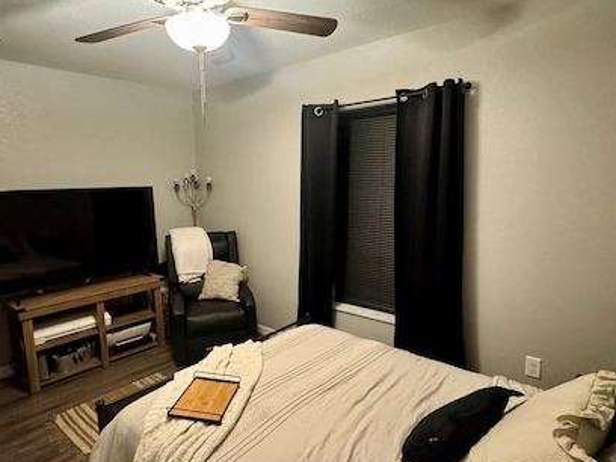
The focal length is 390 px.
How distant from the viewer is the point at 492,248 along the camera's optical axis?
2474 mm

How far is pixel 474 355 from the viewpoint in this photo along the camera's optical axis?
262 centimetres

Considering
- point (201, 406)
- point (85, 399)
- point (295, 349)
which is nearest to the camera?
point (201, 406)

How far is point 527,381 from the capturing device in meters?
2.44

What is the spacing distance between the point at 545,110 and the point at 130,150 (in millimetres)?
3272

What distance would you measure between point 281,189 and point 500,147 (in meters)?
1.72

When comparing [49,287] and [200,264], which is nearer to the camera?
[49,287]

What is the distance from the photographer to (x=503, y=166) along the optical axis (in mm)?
2387

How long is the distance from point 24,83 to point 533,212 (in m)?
3.67

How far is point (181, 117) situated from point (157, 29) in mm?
1660

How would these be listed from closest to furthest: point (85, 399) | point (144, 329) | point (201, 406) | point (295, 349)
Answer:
point (201, 406) → point (295, 349) → point (85, 399) → point (144, 329)

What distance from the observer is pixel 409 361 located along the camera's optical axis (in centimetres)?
198

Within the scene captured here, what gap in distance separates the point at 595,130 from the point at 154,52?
275cm

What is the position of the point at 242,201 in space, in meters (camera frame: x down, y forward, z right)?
(-0.28, 3.75, -0.65)

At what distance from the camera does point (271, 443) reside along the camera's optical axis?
134 centimetres

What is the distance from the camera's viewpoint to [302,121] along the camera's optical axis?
3104mm

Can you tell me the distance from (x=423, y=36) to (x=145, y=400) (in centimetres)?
259

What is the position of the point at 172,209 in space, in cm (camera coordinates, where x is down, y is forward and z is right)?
(-22, 400, -142)

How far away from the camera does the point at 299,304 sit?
10.9 feet

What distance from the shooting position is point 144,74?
3.33 metres

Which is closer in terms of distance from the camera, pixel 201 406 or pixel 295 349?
pixel 201 406

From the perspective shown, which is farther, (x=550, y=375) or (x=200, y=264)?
(x=200, y=264)

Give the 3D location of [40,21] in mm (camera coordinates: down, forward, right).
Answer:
(-1185, 2172, -1531)
